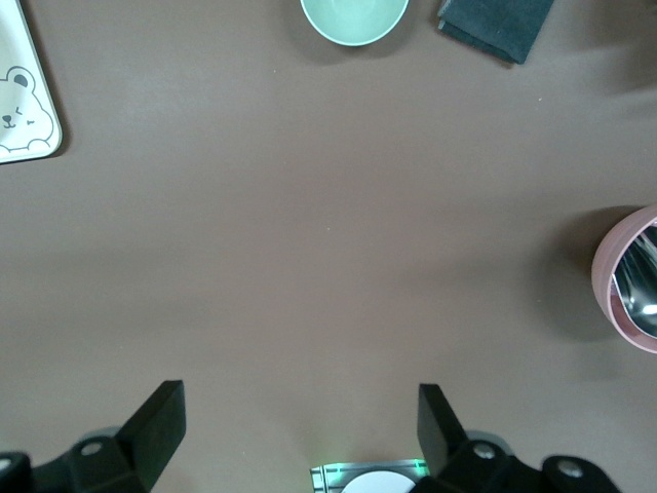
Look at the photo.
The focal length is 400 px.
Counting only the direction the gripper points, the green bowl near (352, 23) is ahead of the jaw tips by 334 mm.
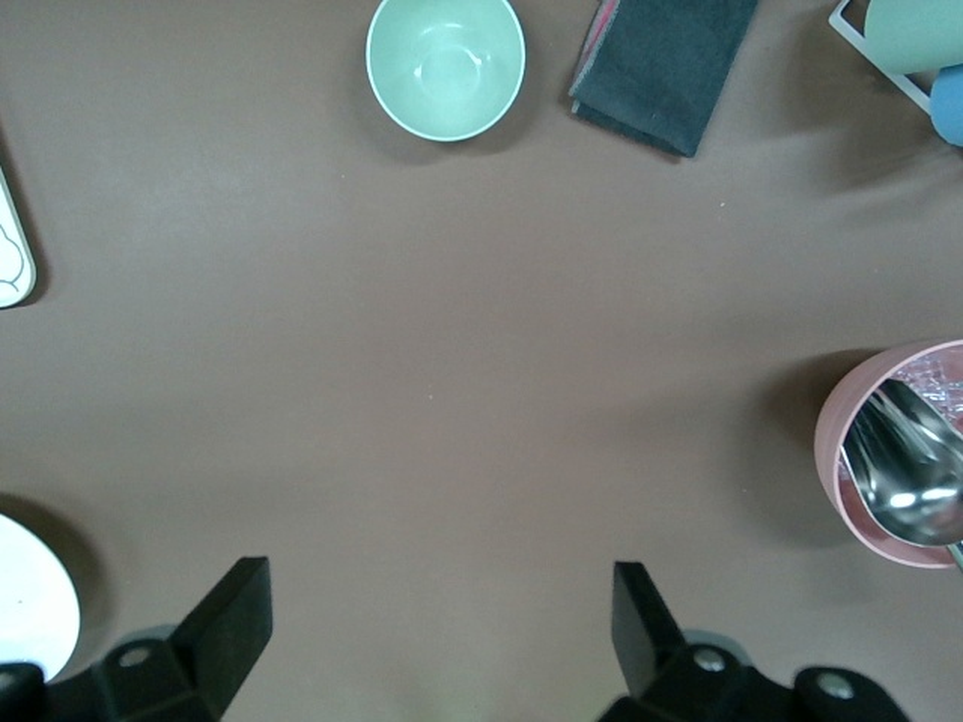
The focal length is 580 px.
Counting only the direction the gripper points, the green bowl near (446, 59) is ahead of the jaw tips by 346 mm.
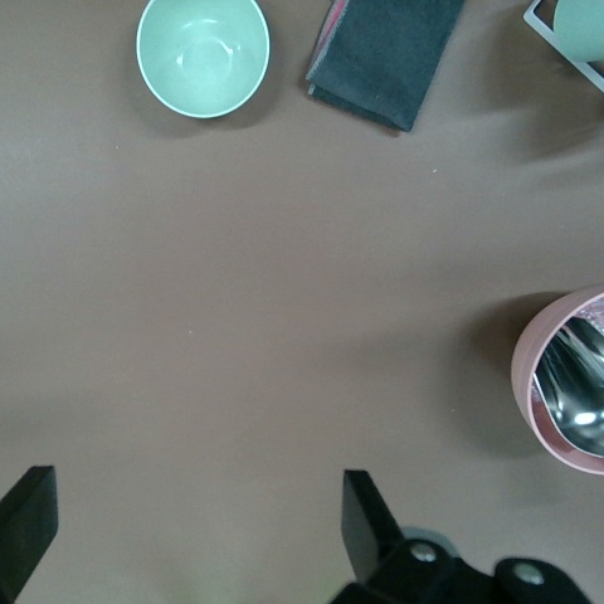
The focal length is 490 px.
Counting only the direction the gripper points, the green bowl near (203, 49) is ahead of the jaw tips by 346 mm.
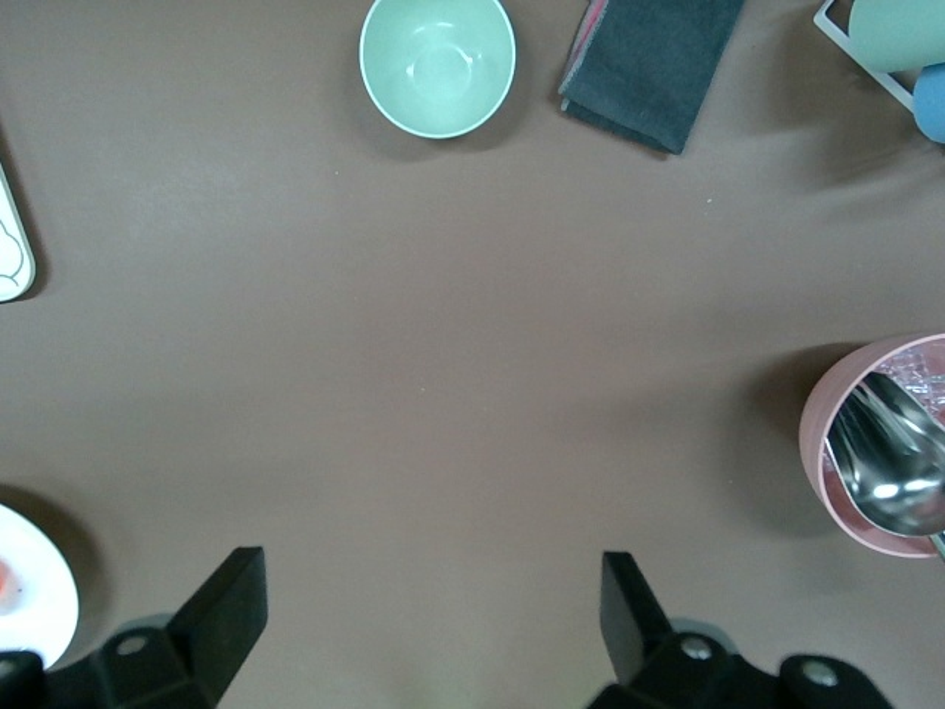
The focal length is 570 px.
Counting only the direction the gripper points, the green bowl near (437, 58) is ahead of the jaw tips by 346 mm.
